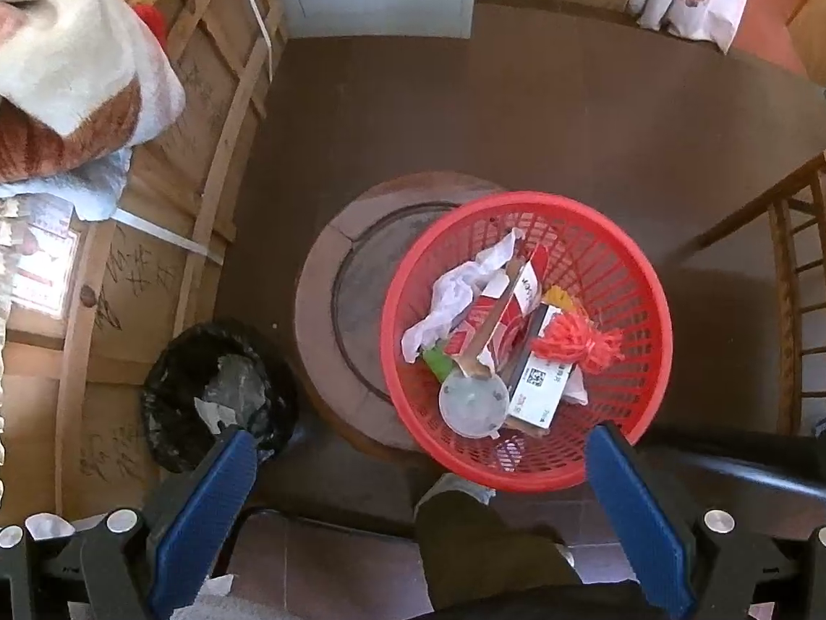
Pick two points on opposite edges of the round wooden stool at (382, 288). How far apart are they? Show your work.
Real size ≈ 31.4 cm
Opposite edges: (337, 430), (419, 174)
Size in pixels = √((419 - 337)² + (430 - 174)²) = 269 px
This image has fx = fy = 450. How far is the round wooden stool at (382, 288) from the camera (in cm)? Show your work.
Distance = focal length · real size / size in pixels = 450 · 31.4 / 269 = 52.5 cm
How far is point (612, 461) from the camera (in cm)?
9.4
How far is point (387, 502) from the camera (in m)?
0.830
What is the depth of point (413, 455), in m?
0.469
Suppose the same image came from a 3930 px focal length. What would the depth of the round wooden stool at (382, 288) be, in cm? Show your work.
Distance = focal length · real size / size in pixels = 3930 · 31.4 / 269 = 458.7 cm
